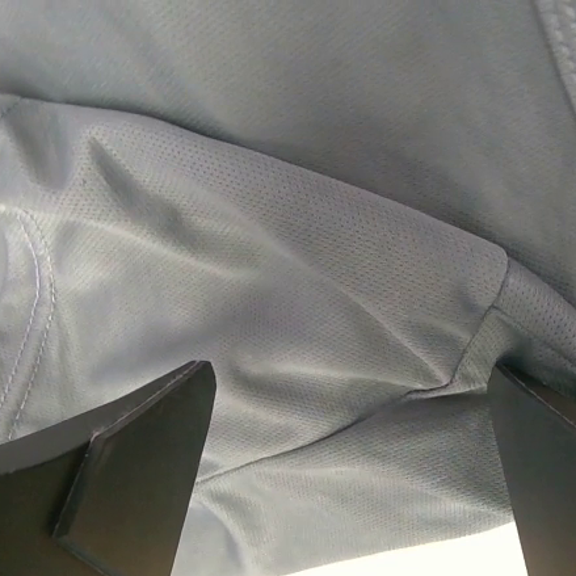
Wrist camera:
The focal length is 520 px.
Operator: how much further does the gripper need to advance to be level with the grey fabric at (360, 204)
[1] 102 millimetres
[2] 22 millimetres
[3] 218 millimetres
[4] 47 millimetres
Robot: [2] 22 millimetres
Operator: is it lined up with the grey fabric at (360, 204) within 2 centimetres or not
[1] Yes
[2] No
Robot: [2] No
